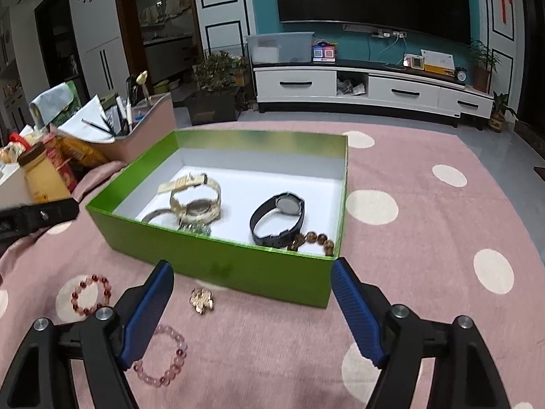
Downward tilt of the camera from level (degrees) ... 40
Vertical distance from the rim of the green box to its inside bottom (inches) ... 3
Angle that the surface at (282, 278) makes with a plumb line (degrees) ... 0
